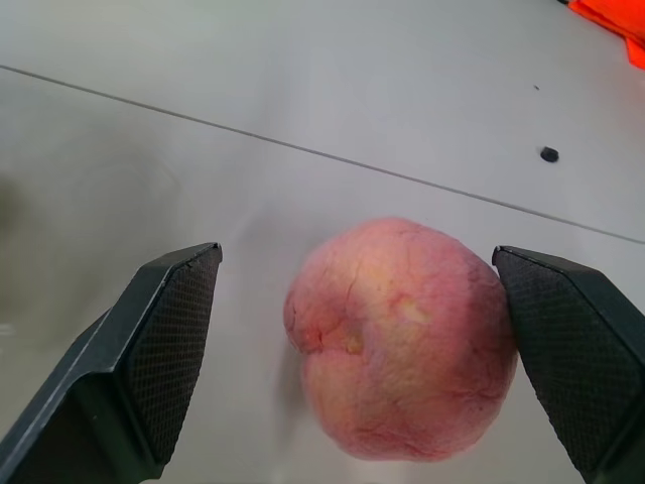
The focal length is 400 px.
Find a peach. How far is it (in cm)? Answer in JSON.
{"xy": [397, 323], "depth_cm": 8.3}
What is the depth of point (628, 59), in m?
0.354
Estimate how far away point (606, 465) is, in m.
0.062
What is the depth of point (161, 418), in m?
0.066
